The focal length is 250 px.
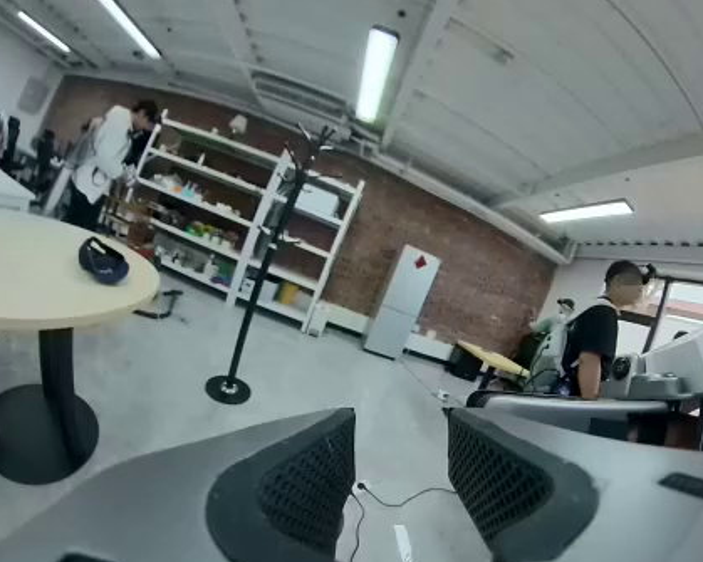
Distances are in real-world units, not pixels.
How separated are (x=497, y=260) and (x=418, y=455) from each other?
341.7 centimetres

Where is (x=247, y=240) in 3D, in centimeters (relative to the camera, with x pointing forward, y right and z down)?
(296.8, -123.3, -47.3)

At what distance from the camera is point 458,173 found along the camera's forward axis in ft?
11.070

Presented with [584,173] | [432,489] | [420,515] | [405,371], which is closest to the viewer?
[420,515]

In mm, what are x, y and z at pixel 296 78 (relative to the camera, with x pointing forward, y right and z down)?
(2408, -688, -2217)

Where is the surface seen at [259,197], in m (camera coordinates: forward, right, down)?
(3.238, -1.219, -1.086)

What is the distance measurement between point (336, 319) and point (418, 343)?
1.331 m

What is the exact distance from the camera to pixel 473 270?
12.358ft

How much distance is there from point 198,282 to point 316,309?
5.656ft

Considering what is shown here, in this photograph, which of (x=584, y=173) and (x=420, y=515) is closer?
(x=420, y=515)

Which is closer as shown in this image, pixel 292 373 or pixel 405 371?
pixel 292 373

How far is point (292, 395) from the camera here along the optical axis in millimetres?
1751

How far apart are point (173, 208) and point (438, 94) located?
12.151 feet

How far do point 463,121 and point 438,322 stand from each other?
286.9 cm

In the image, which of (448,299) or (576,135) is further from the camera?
(448,299)

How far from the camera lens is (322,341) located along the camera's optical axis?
10.155ft

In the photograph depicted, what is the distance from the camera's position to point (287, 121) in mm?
3368

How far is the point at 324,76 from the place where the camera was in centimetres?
247.9

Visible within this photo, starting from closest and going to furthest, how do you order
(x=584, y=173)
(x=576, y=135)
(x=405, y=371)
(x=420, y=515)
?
(x=420, y=515) < (x=576, y=135) < (x=584, y=173) < (x=405, y=371)

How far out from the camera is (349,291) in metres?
3.733

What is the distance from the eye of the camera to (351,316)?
3743 mm

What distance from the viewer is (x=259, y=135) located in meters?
3.460

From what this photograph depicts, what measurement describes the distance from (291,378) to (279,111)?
333.0cm
